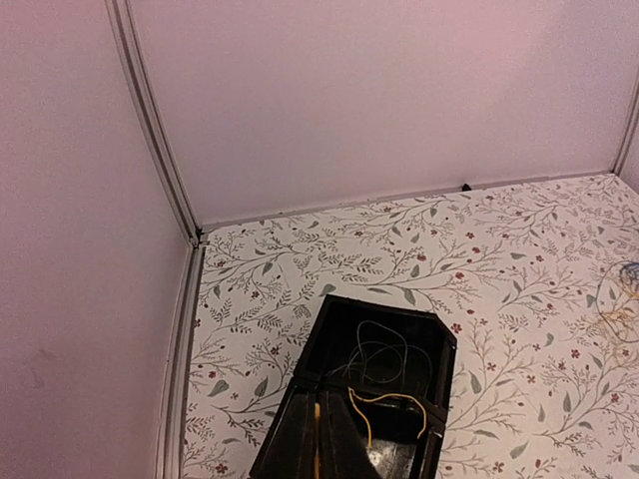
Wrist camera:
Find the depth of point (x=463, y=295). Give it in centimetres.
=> Looks like 49.6 centimetres.
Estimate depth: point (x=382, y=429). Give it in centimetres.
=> 34.9 centimetres or so.
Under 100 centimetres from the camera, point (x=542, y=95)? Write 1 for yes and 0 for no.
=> 1
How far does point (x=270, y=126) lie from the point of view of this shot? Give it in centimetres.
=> Roughly 59.8 centimetres.
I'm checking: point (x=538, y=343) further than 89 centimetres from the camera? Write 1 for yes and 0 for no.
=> 0
